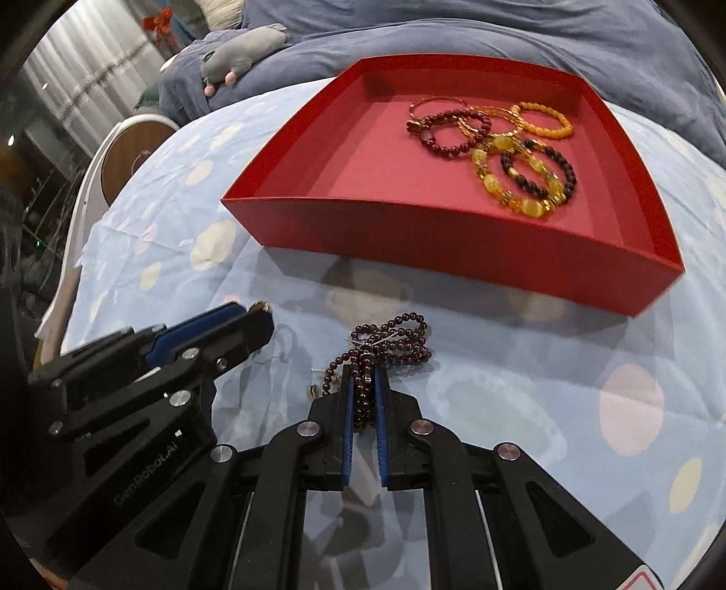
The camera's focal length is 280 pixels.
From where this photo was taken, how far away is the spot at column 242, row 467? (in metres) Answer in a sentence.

The range from the camera to the spot at column 242, row 467 is 0.065 m.

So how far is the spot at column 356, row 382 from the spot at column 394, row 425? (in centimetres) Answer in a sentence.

A straight line from the spot at column 356, row 382 to the spot at column 394, row 425 would be 3.4 cm long.

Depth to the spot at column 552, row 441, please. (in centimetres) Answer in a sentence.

The distance from the camera to the spot at column 552, row 441 is 9.3 cm.

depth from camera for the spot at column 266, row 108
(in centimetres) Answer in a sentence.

Seen from the camera, the spot at column 266, row 108 lies at a depth of 33.3 cm.

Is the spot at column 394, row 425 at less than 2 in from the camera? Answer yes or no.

no

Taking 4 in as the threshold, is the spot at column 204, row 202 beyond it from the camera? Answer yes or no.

yes

